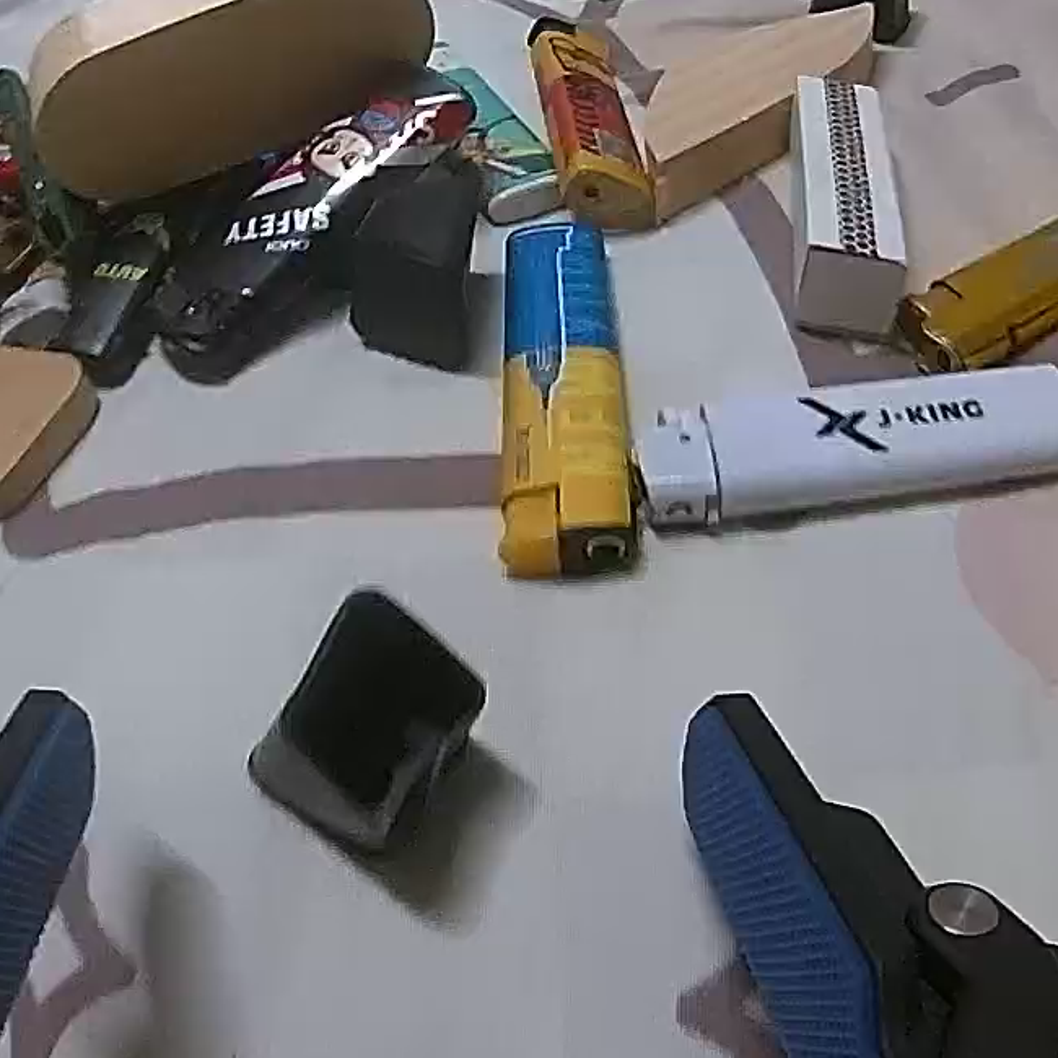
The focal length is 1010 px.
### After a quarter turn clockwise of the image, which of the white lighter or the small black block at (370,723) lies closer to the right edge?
the white lighter

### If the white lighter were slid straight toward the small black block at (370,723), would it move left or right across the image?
left

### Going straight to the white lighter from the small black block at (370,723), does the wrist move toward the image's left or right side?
right

